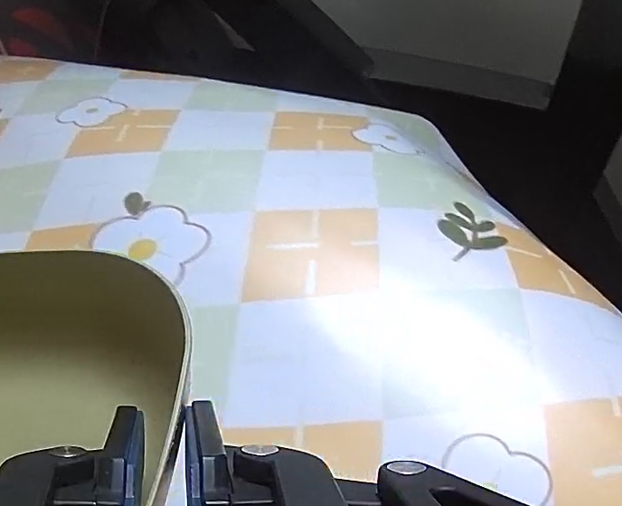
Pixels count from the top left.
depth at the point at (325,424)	225 mm.
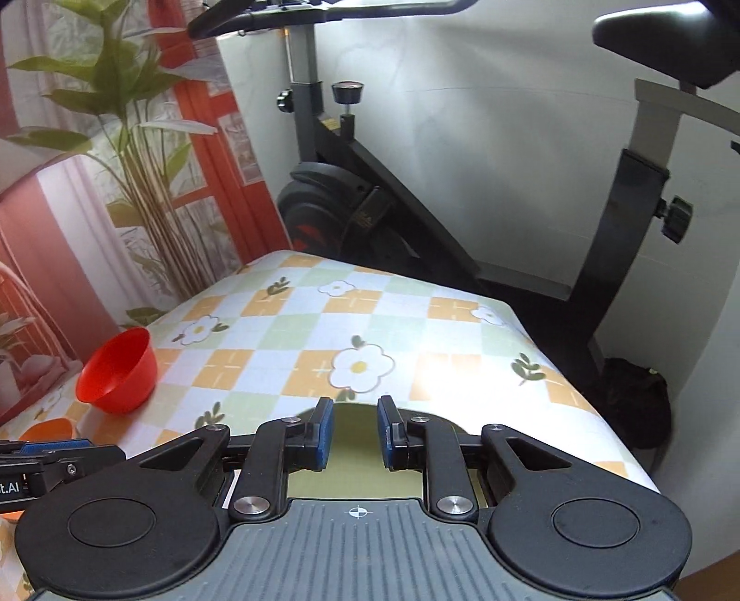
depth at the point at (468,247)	863 mm.
